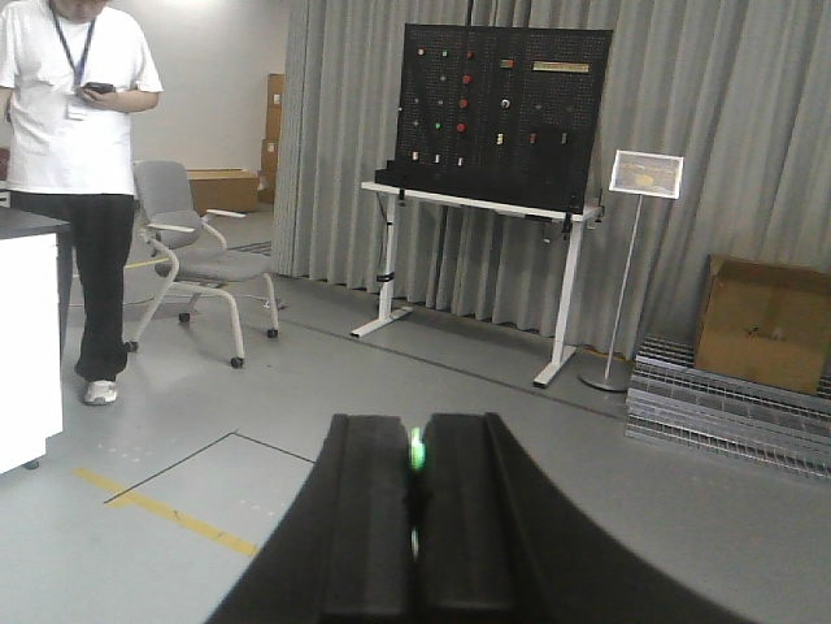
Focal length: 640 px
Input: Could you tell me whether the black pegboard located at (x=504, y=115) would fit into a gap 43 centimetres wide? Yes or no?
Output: No
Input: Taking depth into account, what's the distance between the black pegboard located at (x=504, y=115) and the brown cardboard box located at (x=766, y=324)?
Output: 145.5 centimetres
